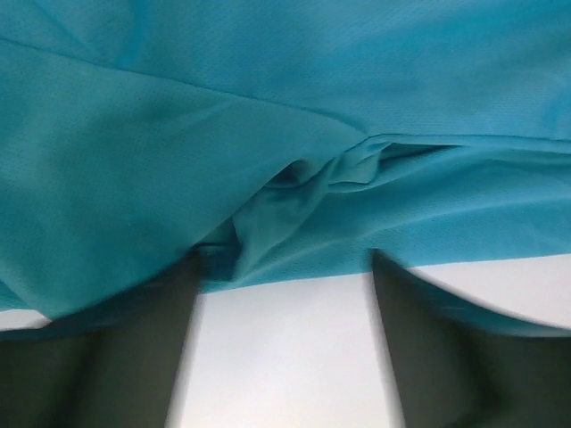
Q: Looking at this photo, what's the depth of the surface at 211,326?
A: 17.5 cm
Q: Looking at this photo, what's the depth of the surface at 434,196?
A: 15.8 cm
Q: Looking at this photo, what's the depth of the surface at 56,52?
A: 11.7 cm
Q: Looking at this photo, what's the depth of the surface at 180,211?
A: 13.6 cm
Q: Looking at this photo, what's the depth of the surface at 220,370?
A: 18.4 cm
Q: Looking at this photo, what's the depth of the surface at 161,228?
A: 14.0 cm
